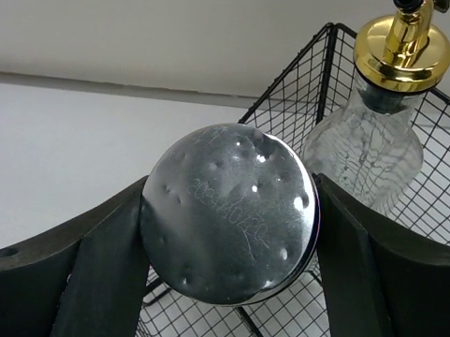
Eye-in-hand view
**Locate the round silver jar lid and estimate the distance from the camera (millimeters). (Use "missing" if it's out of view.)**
column 227, row 212, 115mm

